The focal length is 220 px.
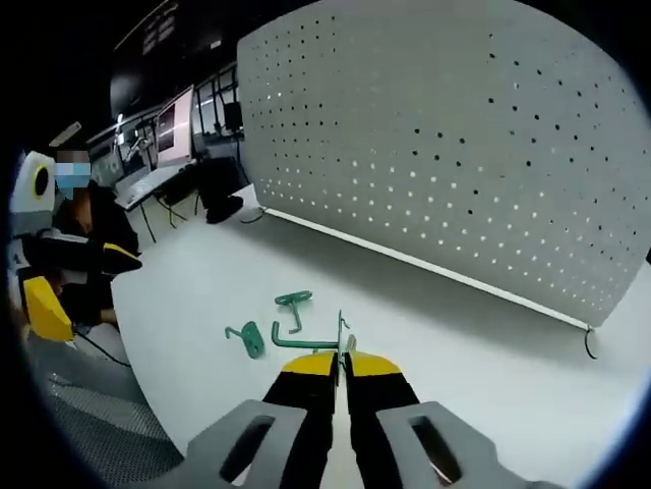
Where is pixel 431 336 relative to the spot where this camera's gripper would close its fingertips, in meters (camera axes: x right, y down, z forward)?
(0.090, 0.039, 0.077)

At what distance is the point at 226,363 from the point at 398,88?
1.140ft

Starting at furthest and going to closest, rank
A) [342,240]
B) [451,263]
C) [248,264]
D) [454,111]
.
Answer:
[342,240] → [248,264] → [451,263] → [454,111]

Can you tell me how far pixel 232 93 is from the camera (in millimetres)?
3497

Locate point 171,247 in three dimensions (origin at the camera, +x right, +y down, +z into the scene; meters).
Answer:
(-0.357, -0.006, 0.360)

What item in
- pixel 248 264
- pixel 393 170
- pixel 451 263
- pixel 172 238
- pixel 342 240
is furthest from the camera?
pixel 172 238

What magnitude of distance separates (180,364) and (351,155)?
336 mm

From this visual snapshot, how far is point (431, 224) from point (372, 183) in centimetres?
9.2

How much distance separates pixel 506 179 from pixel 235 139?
270.5 centimetres

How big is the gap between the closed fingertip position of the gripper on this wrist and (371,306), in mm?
120

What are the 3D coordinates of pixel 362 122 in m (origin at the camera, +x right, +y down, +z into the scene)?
(0.029, -0.152, 0.224)

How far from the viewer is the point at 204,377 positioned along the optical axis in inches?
6.59

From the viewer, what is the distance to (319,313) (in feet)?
0.785

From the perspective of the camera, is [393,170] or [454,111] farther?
[393,170]

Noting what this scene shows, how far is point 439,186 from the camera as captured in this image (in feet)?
0.713

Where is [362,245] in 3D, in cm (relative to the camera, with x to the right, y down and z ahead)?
(3.8, -0.8, 33.3)

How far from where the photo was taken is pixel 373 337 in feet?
0.693

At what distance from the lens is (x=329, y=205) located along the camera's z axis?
12.93 inches

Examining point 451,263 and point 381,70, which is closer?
point 381,70

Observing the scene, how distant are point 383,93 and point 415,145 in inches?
2.75

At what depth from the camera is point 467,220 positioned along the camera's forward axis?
0.217 metres

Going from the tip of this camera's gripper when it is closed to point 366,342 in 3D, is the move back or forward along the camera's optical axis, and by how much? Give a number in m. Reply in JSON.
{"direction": "forward", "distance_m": 0.080}

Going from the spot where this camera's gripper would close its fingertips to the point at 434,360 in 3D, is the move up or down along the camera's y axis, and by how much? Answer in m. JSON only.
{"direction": "down", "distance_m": 0.057}

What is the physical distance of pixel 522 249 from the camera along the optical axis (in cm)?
18.7

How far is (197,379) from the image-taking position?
16.4 cm

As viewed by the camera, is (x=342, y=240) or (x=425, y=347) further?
(x=342, y=240)

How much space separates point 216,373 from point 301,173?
11.92 inches
